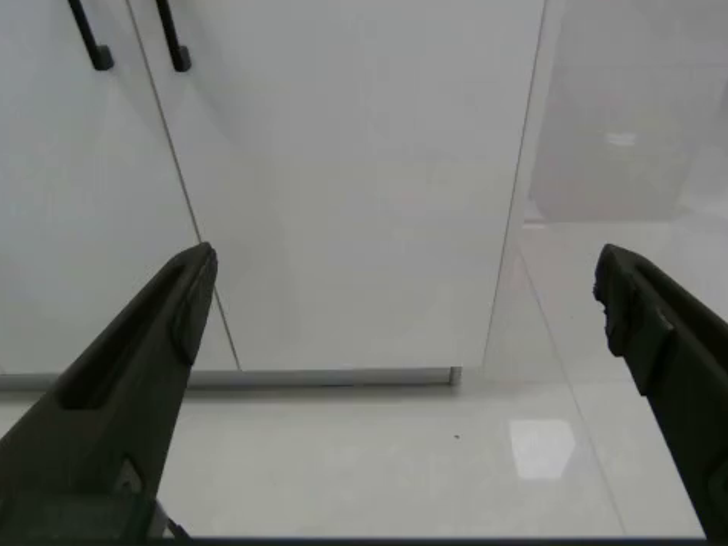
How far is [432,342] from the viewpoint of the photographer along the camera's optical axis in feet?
2.44

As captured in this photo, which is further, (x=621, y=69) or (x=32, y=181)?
(x=621, y=69)

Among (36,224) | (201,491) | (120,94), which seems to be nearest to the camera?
(120,94)

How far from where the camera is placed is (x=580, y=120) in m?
1.15

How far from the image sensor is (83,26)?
0.46 metres

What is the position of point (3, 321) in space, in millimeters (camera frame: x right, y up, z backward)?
(-535, -72, -743)

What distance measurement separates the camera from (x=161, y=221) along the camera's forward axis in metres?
0.62

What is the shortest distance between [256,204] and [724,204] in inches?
49.00

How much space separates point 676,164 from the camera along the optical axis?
3.967 feet

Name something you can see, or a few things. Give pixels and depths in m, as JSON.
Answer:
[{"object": "cabinet doors", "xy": [345, 164], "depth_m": 0.561}]

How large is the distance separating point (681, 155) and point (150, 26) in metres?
1.21

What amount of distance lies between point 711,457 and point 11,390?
1.11 meters

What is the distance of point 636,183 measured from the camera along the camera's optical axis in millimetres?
1246

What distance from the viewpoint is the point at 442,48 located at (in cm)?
47.6

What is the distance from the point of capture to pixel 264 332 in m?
0.74

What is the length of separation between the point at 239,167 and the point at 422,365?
1.337ft

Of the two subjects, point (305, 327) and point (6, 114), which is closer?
point (6, 114)

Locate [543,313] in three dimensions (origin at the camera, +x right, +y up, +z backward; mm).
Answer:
(354, -80, -981)
